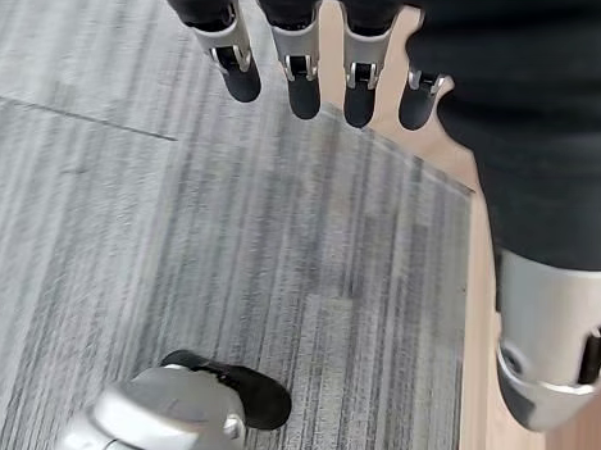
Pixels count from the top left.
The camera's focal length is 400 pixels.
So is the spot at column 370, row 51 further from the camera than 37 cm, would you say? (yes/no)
no

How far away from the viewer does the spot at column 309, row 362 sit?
about 59.5 cm

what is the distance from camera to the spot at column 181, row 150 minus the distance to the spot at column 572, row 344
about 52.7 cm

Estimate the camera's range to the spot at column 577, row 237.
about 6.2 cm

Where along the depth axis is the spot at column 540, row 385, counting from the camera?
about 7.7 cm

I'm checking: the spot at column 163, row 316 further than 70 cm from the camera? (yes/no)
no

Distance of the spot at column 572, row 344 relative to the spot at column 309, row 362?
about 55.7 cm

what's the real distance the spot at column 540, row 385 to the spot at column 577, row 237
about 3.3 cm

